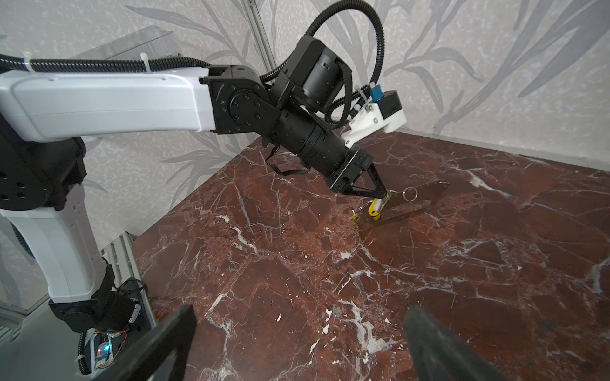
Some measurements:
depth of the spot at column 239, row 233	535 mm
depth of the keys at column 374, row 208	361 mm
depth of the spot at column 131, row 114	218 mm
